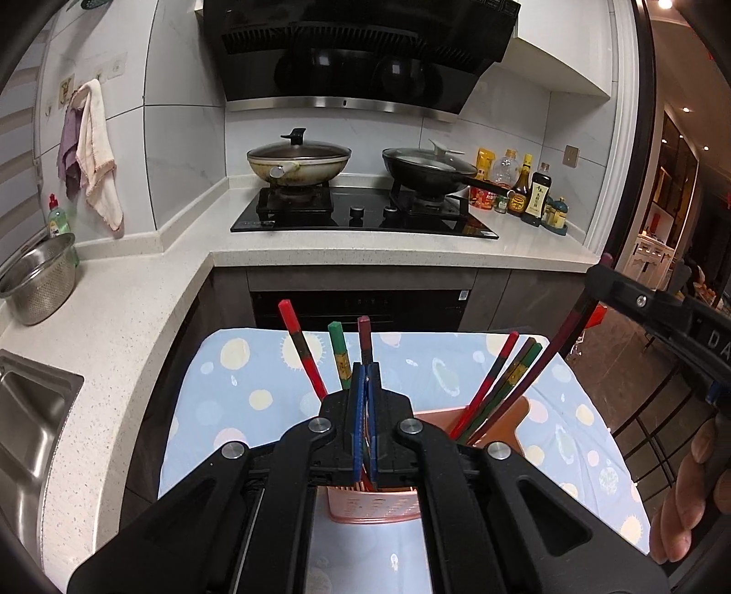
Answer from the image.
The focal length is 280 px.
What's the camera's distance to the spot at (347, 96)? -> Roughly 82.1 centimeters
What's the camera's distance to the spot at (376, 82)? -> Roughly 77.3 centimeters
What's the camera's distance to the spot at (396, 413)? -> Roughly 8.9 centimeters
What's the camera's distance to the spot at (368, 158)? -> Roughly 104.4 centimeters
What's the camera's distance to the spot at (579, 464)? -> Roughly 27.4 centimeters
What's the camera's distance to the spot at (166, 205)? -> Roughly 54.6 centimeters
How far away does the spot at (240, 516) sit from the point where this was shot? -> Roughly 4.7 centimeters
